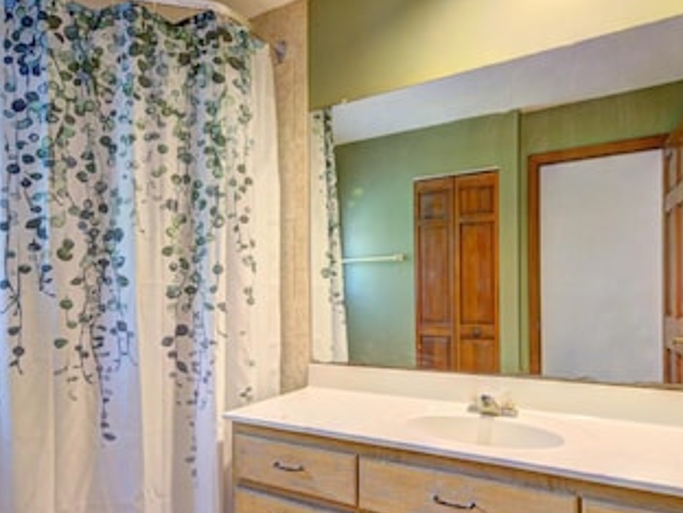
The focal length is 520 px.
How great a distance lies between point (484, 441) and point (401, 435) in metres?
0.35

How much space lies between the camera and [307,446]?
1504mm

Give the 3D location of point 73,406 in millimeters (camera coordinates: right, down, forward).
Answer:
(-921, 517, 1682)

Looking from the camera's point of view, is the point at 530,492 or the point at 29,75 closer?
the point at 530,492

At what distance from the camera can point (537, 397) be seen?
1.70 metres

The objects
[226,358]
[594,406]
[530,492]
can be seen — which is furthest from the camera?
[226,358]

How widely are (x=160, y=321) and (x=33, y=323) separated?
410mm

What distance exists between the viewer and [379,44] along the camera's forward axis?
2.06m

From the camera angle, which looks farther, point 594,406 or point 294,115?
point 294,115

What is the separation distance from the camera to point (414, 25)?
2.00 metres

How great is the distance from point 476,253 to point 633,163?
1.69 ft

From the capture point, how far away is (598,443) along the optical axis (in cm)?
136

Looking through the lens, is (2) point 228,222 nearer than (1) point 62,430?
No

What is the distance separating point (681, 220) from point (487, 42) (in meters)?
0.82

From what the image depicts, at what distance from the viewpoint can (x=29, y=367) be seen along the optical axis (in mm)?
1627

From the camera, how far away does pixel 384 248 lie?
6.57ft

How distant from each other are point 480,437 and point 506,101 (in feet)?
3.57

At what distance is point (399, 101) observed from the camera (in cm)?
201

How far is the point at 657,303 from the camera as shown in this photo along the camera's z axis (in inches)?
62.3

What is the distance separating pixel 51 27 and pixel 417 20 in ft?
4.15

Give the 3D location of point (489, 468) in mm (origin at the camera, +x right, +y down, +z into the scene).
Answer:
(347, 514, 1257)

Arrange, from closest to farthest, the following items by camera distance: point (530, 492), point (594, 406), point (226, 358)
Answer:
point (530, 492) → point (594, 406) → point (226, 358)

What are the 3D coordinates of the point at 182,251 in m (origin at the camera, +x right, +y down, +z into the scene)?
(-0.59, -0.01, 1.89)
